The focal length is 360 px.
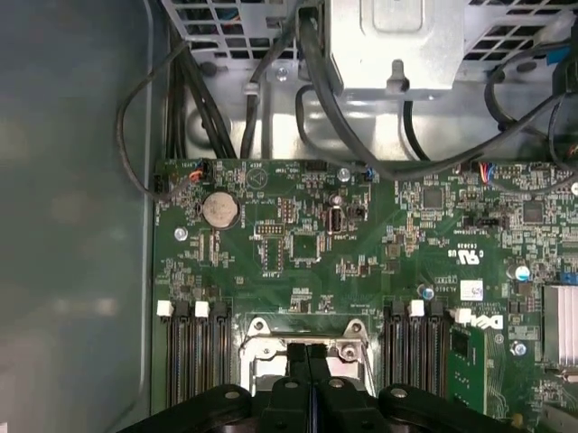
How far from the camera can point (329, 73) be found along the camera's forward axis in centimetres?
13.8

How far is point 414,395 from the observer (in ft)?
0.349

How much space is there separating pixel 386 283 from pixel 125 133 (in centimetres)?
16.3

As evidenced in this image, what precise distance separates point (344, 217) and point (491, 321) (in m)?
0.104

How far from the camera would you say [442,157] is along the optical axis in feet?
0.725

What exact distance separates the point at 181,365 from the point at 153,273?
55 millimetres

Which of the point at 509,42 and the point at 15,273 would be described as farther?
the point at 509,42

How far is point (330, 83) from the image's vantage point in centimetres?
14.1

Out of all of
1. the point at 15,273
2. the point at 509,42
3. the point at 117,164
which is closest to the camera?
the point at 15,273

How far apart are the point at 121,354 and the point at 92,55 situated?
14.0 centimetres

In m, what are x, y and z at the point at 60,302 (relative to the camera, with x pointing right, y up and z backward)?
(-0.084, -0.030, -0.131)

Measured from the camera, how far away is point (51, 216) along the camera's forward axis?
12.7 cm

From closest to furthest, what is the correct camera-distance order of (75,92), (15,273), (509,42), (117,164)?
(15,273) < (75,92) < (117,164) < (509,42)

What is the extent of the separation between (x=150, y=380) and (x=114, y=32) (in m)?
0.186

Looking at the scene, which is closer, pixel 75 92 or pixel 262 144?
pixel 75 92

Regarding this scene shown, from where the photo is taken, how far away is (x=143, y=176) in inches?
7.88

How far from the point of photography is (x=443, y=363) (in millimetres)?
198

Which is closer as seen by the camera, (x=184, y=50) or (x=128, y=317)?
(x=128, y=317)

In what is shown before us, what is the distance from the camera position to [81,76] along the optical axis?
143 millimetres

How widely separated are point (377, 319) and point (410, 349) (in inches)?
0.97

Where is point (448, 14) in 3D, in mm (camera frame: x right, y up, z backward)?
(58, 74, -127)

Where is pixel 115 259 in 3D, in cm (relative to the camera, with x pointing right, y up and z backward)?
(-8.3, -1.9, -17.2)

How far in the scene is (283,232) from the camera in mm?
208
